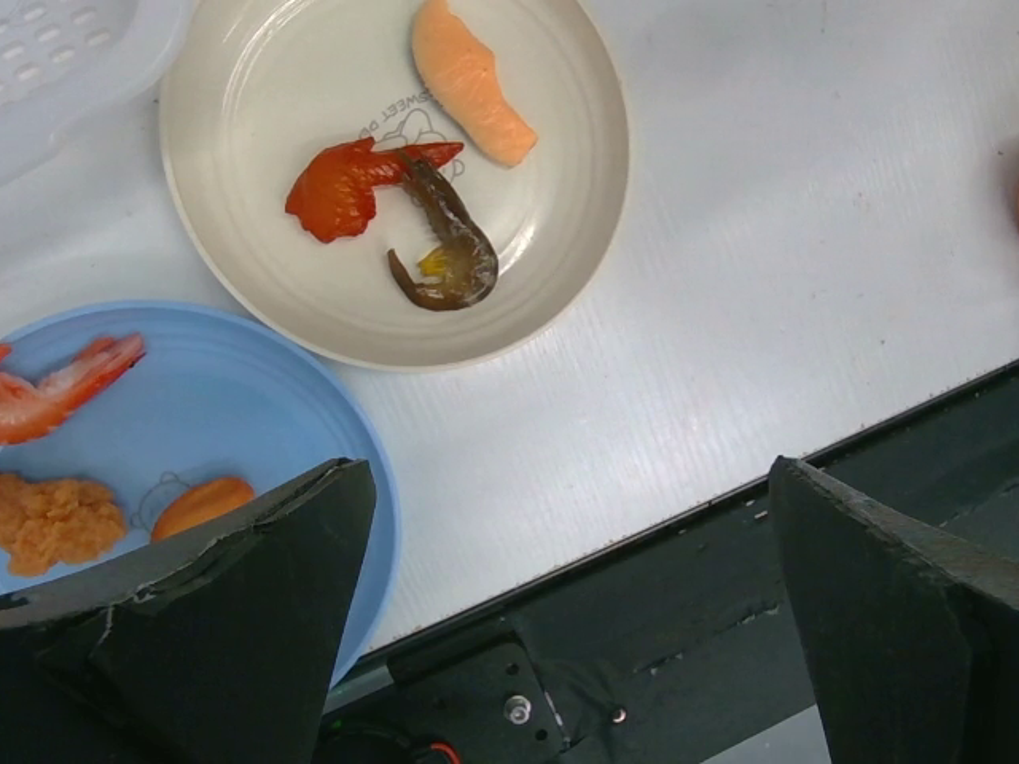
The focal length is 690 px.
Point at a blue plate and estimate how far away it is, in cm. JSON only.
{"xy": [230, 406], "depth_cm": 31.1}
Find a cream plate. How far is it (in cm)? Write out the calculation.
Position in the image: (290, 80)
Endpoints: (171, 184), (624, 184)
Apparent span = 624 - 171 = 453 px
True span ≈ 19.3 cm
Distance = focal length * true span / apparent span = 690 * 19.3 / 453 = 29.4 cm
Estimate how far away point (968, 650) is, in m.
0.073
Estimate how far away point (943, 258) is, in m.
0.379
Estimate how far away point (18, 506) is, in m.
0.275
